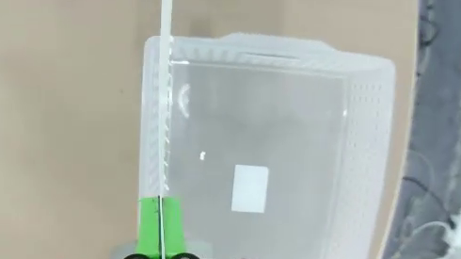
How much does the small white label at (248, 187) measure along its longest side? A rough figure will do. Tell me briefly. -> About 51 millimeters.
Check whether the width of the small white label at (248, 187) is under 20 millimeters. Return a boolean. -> False
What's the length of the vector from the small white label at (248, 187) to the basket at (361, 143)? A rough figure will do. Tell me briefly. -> About 123 millimeters.
